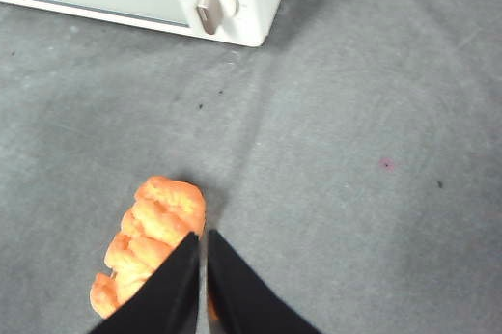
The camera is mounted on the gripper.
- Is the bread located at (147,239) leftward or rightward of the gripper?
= left
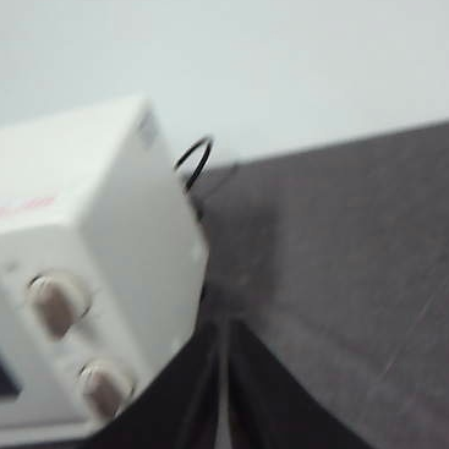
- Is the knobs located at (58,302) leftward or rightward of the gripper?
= left
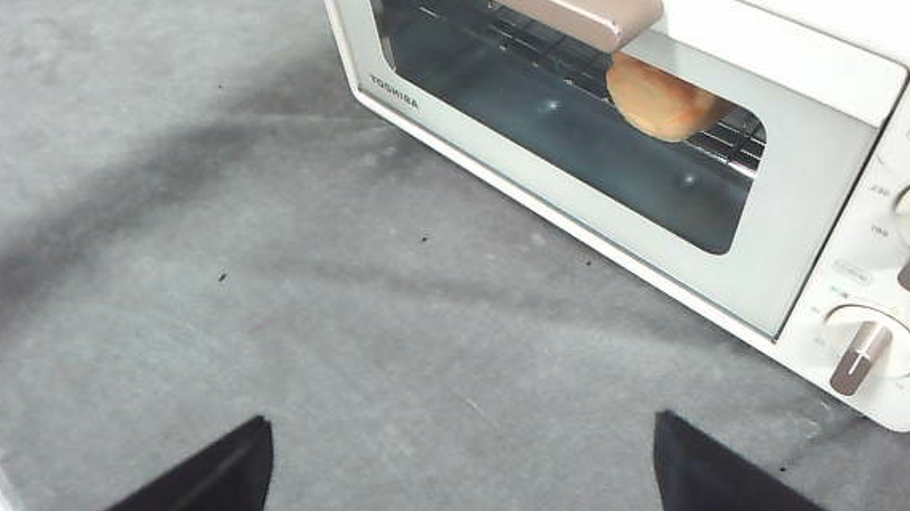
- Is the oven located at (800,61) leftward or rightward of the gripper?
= right
